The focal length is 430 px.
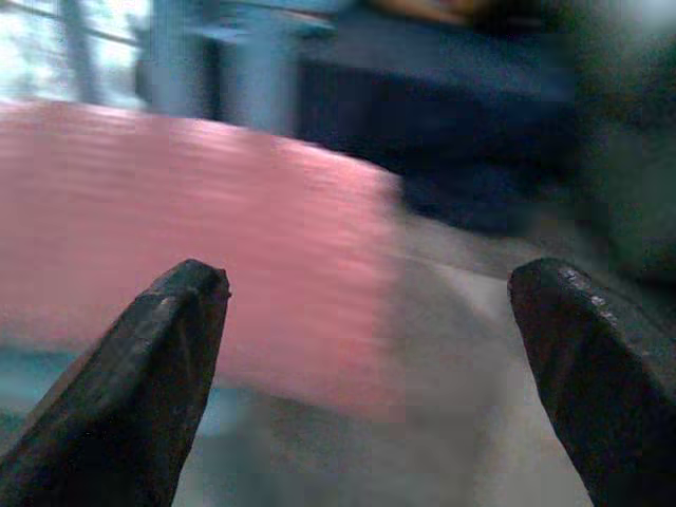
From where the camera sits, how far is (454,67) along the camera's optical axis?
0.797m

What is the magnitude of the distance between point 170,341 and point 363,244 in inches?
9.88

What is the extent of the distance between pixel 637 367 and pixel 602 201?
33.54 inches

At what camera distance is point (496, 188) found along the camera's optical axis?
0.830 metres

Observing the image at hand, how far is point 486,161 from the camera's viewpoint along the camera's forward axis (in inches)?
33.67

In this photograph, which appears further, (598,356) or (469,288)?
(469,288)

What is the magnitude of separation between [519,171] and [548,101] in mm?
144

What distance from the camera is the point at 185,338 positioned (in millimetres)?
75

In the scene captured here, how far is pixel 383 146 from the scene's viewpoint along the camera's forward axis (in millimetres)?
869

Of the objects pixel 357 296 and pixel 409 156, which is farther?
pixel 409 156

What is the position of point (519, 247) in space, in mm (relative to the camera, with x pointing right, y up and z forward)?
(345, 5, 807)

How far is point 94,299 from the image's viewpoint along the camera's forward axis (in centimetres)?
26.1

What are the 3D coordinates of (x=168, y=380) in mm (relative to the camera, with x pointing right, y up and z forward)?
(-27, -21, 68)

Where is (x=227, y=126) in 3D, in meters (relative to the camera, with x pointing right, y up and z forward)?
(-0.090, 0.102, 0.348)

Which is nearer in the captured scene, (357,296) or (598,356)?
(598,356)

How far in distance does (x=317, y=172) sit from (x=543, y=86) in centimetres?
64.6

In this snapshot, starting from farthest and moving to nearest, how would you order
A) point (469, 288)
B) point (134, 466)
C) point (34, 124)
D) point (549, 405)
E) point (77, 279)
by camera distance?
1. point (469, 288)
2. point (34, 124)
3. point (77, 279)
4. point (549, 405)
5. point (134, 466)

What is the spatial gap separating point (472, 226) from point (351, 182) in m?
0.528

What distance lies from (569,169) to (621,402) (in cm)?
91.8

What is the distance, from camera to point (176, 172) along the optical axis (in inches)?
12.04

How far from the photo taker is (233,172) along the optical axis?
317 mm

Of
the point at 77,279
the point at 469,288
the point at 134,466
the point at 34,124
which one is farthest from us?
the point at 469,288

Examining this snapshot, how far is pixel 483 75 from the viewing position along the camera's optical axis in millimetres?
787
